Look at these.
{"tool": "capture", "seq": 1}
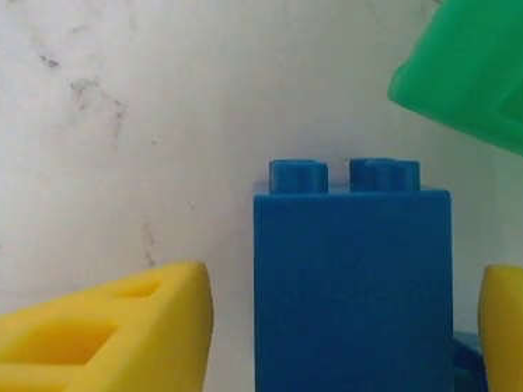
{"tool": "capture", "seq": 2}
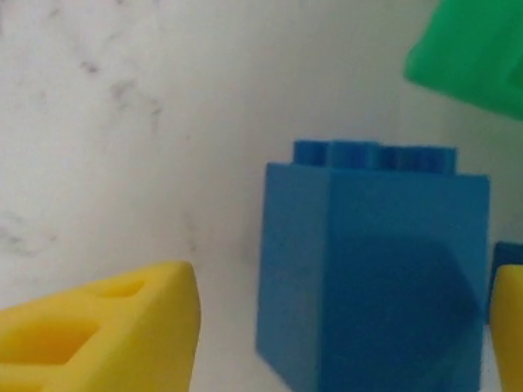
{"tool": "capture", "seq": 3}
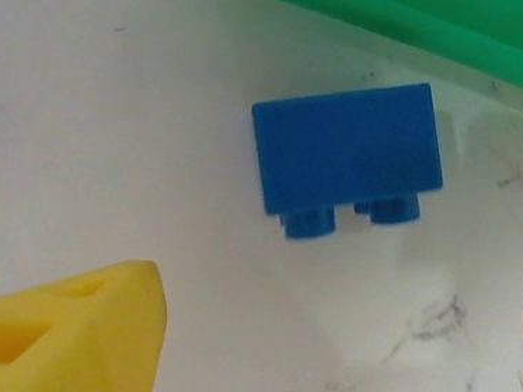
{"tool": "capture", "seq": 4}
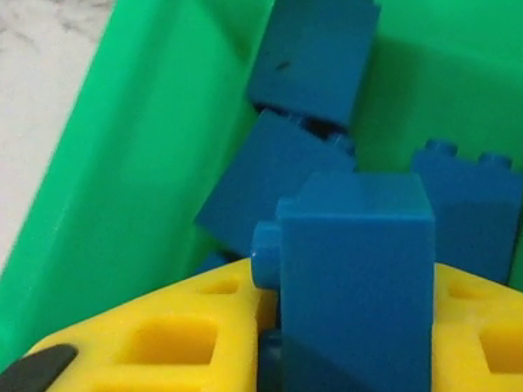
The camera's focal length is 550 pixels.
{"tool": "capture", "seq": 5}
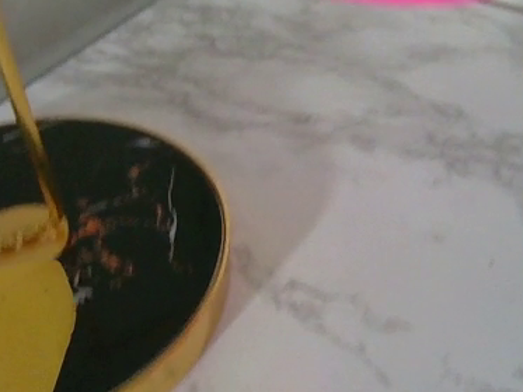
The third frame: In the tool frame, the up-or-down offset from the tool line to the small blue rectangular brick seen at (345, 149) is two centimetres up.
